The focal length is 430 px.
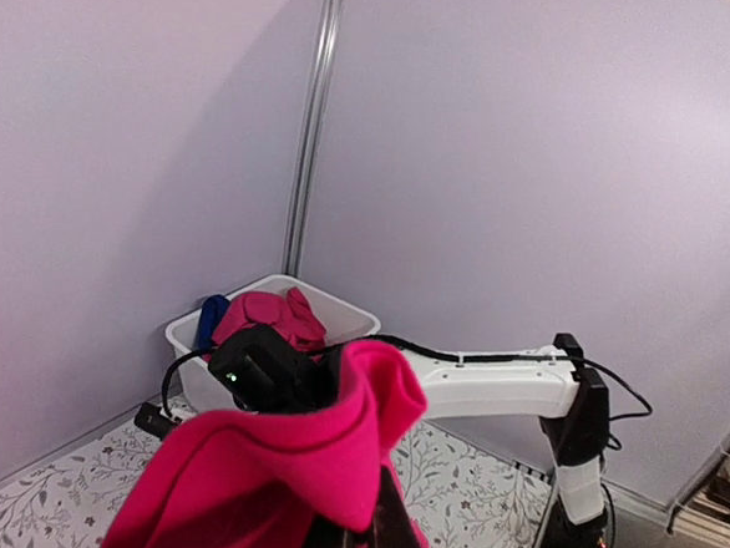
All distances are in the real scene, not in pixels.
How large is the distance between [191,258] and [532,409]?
60.5 centimetres

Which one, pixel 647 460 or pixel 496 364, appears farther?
pixel 647 460

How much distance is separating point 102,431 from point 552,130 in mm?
936

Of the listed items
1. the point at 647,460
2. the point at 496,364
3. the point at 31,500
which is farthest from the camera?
the point at 647,460

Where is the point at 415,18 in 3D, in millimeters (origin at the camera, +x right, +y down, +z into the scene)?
(95, -470, 681)

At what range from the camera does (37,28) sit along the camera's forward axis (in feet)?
1.10

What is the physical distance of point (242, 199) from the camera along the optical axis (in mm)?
778

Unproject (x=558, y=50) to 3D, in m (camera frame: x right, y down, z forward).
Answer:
(0.318, -0.363, 0.579)

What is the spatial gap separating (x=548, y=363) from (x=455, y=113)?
1.596 ft

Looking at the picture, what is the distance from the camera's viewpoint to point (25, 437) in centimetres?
50.0

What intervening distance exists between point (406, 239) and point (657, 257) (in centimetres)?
46.9

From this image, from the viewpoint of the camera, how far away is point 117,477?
21.89 inches

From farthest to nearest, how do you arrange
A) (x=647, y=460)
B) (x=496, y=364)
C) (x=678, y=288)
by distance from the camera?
(x=647, y=460) → (x=678, y=288) → (x=496, y=364)

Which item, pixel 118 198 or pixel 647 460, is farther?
pixel 647 460

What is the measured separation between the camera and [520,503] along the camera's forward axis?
2.218 ft

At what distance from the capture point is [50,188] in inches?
17.42

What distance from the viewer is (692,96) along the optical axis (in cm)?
48.7

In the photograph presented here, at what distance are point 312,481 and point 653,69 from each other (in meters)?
0.73

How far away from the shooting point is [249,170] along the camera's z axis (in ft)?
2.50

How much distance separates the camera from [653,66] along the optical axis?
0.51 m

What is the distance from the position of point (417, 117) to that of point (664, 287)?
53.3 cm

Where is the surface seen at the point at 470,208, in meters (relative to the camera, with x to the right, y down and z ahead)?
(0.189, -0.117, 0.741)

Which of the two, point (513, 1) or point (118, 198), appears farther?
point (513, 1)
